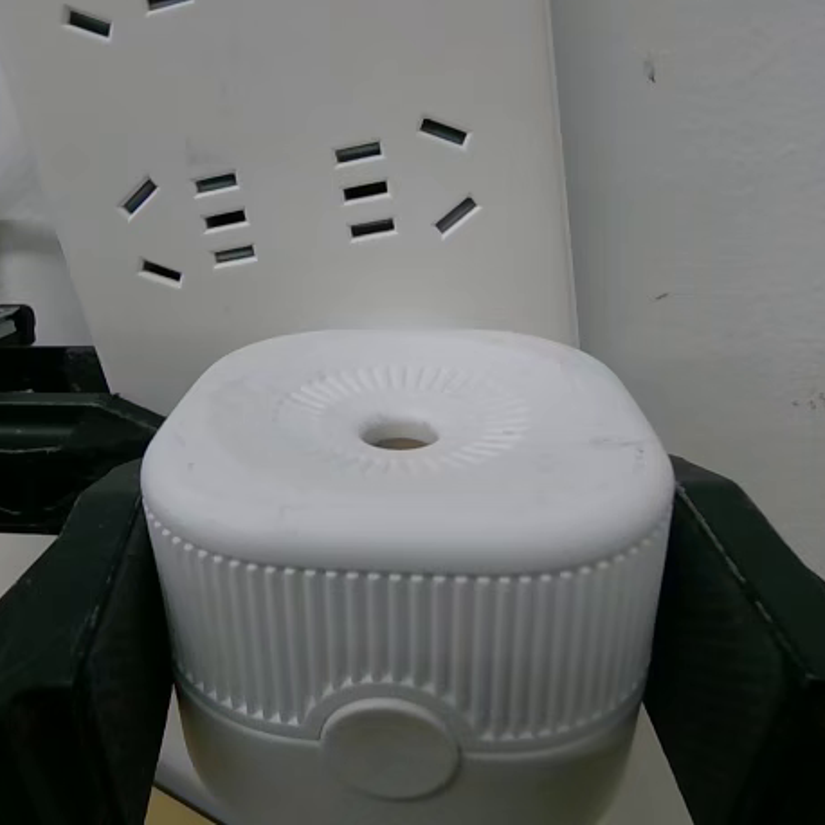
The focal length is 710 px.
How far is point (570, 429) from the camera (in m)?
0.079
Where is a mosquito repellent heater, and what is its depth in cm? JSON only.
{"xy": [400, 521], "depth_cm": 6.3}
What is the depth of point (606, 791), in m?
0.076
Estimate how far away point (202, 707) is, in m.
0.075
